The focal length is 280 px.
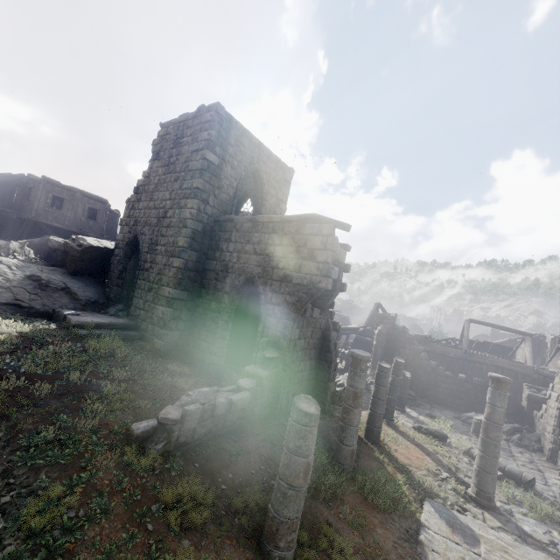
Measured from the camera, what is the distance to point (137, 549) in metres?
4.04

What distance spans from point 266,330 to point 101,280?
11.3m

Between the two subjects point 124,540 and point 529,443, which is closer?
point 124,540

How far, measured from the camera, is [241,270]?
10750 mm

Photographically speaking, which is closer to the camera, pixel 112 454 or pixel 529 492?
pixel 112 454

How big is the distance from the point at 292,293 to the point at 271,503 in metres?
5.62

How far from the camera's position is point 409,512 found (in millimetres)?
7051

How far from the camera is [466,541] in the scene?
260 inches

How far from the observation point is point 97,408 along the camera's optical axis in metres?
6.13

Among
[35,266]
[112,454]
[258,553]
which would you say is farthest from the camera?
[35,266]

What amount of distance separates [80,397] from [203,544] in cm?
413

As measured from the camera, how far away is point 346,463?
7.54 metres

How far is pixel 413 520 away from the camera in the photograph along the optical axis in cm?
700

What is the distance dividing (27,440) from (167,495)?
2.59 meters

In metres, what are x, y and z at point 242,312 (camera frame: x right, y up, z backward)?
(-1.92, -1.69, -14.45)

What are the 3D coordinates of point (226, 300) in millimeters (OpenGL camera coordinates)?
(-2087, -797, -10859)

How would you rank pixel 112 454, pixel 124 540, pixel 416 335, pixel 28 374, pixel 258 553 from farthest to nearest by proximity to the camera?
pixel 416 335 → pixel 28 374 → pixel 112 454 → pixel 258 553 → pixel 124 540

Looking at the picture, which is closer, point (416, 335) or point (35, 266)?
point (35, 266)

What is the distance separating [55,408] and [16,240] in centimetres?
2038

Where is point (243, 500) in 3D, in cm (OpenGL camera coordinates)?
(-71, -433, -548)

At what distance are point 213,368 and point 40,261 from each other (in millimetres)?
11655

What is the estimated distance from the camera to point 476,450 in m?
12.0

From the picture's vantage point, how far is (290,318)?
9.10 meters
